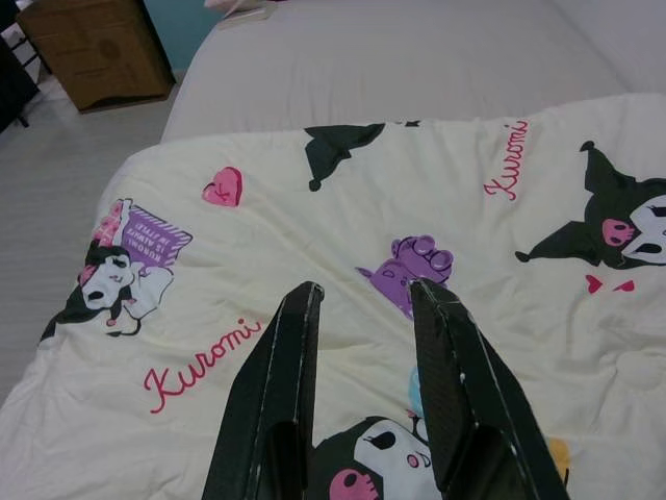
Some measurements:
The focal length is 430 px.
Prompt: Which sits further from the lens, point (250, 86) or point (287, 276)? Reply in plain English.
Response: Point (250, 86) is further.

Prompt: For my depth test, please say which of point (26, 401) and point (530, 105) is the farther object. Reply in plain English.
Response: Point (530, 105) is the farther one.

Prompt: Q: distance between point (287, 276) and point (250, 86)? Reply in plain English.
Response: They're about 51.7 cm apart.

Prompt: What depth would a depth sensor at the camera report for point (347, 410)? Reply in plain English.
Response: The depth is 40.5 cm.

